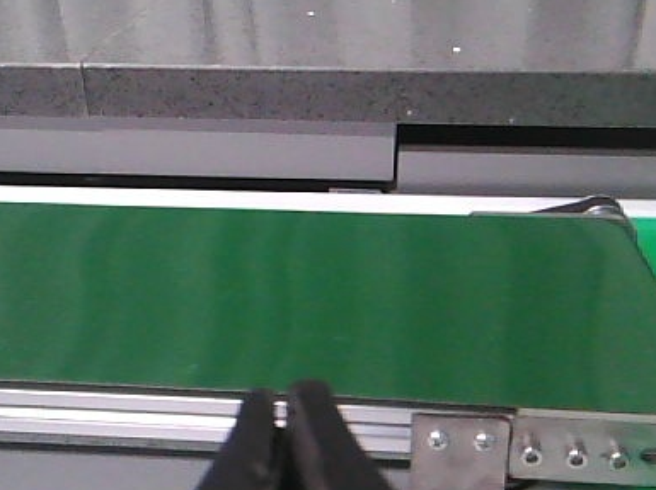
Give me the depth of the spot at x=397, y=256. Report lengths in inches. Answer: Approximately 15.4 inches.
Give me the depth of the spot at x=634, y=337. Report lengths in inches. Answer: Approximately 13.2 inches.
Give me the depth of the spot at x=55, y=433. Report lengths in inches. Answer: Approximately 12.2 inches.
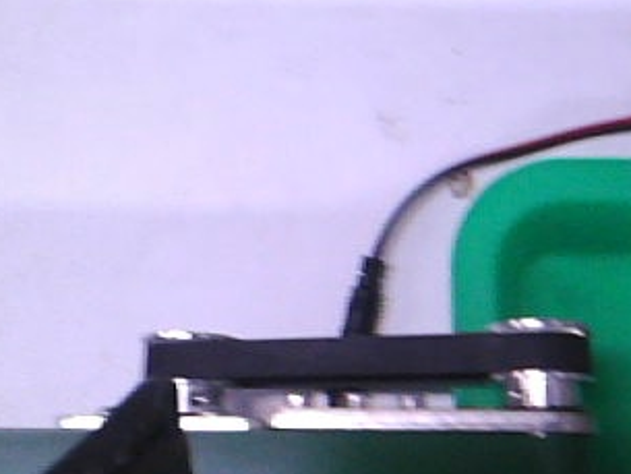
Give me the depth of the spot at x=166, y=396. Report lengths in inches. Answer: Approximately 4.3 inches.
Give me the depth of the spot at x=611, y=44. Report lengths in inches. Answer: Approximately 13.3 inches.
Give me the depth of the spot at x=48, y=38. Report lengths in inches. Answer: Approximately 13.8 inches.
